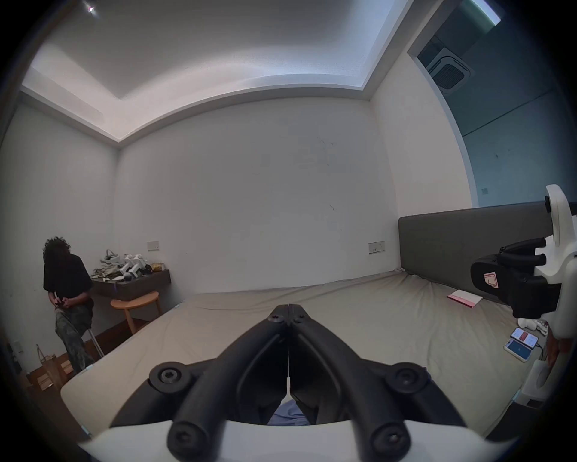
Operator: What's the distance from my viewpoint to point (243, 300)?
a: 1.21 m
b: 0.63 m
Robot: a
Operator: How much distance lies between point (163, 195) and point (243, 300), point to point?
a: 0.79 m
b: 2.18 m
c: 3.63 m
d: 1.31 m
Robot: d
Operator: hey which is further back, point (260, 122) or point (229, 340)
a: point (229, 340)
b: point (260, 122)
Robot: b
Operator: Let me know the depth of point (163, 195).
a: 1.41 m
b: 2.91 m
c: 6.02 m
Robot: a
Operator: Give the 3D distance separating point (300, 87) and point (229, 340).
a: 1.01 m
b: 2.08 m
c: 4.27 m
d: 0.49 m
Robot: b
Operator: Give me the direct distance from point (406, 173) to point (260, 122).
a: 1.44 m
b: 0.68 m
Robot: a
